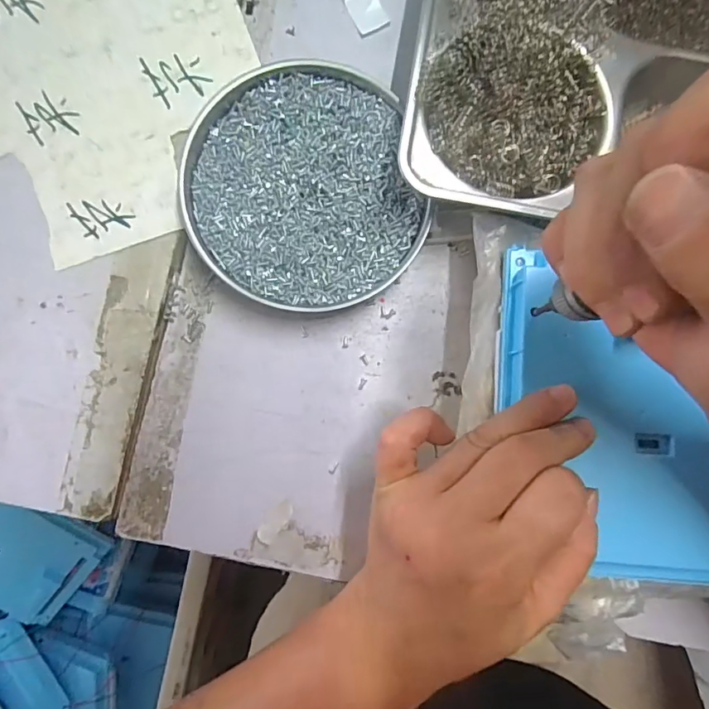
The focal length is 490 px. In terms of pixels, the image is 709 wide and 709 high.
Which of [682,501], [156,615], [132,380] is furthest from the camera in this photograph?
[156,615]

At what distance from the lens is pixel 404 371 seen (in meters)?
0.288

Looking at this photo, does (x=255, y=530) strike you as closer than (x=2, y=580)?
Yes

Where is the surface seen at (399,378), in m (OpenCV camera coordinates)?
(0.027, 0.014, 0.288)

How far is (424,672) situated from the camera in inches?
8.08

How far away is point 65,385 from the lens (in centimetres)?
26.8

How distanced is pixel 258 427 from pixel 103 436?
8.4cm

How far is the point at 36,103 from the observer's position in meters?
0.277

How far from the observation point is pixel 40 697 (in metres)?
0.556

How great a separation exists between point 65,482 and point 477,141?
28.7cm

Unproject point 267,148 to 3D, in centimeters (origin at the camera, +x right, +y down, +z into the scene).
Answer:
(-5.0, -11.9, 28.0)

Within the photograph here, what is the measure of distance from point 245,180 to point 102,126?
3.41 inches

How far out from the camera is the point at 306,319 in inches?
11.24

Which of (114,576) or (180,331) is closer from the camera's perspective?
(180,331)

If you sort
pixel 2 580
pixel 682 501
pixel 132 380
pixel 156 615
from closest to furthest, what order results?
pixel 682 501, pixel 132 380, pixel 2 580, pixel 156 615

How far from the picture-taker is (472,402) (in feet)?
0.824

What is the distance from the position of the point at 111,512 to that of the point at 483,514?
0.655ft

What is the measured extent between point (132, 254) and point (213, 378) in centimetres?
8.3

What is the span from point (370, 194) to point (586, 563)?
0.705ft

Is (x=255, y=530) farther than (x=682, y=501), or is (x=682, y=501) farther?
(x=255, y=530)

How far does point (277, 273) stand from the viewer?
0.274m

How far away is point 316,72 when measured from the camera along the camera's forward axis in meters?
0.274

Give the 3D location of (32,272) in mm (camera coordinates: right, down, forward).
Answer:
(-181, -46, 273)
